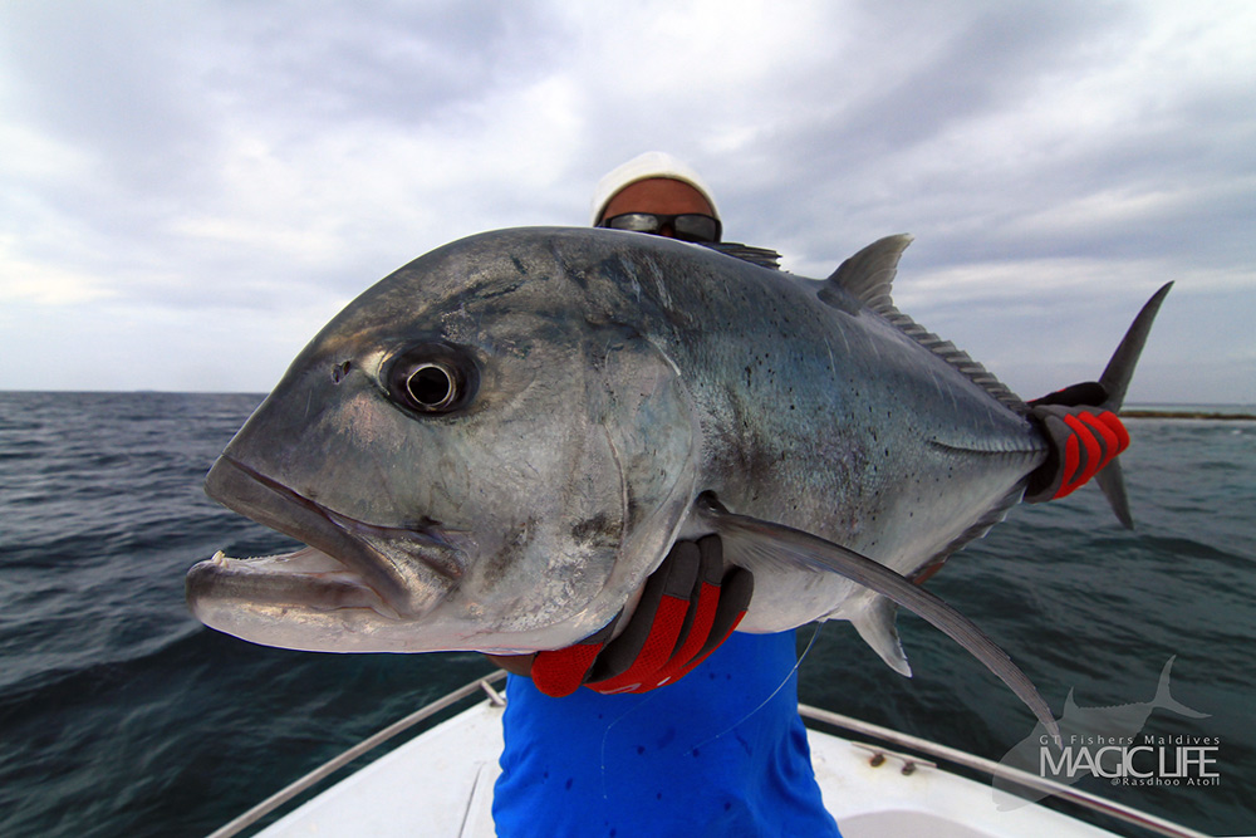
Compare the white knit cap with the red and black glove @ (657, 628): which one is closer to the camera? The red and black glove
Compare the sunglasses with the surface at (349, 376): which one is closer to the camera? The surface at (349, 376)
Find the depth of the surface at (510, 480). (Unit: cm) 33.2 centimeters
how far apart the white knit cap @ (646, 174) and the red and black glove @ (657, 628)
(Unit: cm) 55.9 centimeters
